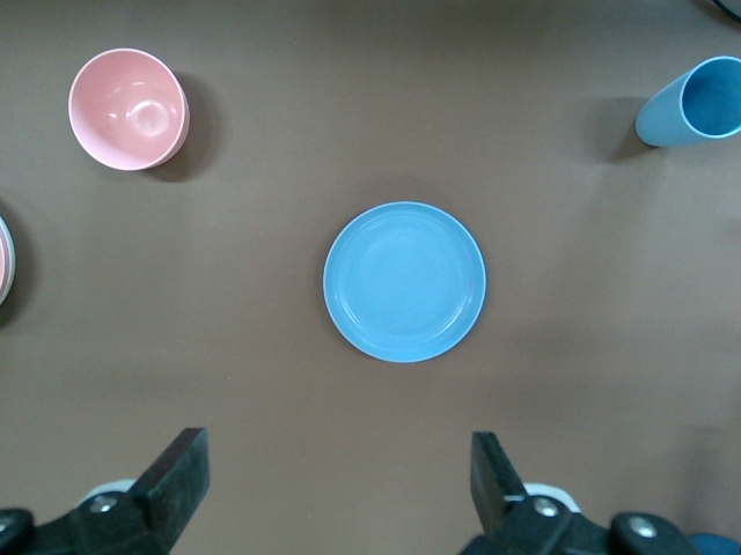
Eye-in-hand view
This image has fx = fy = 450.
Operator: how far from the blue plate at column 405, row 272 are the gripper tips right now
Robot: 41.1 cm.
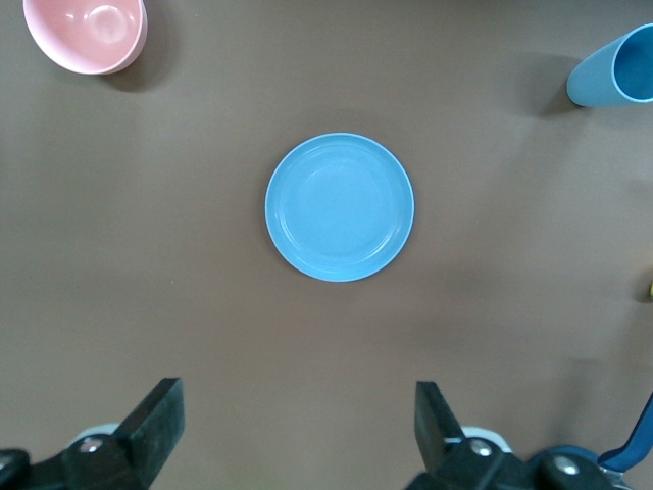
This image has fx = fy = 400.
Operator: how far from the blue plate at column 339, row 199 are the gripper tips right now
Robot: 39.8 cm.
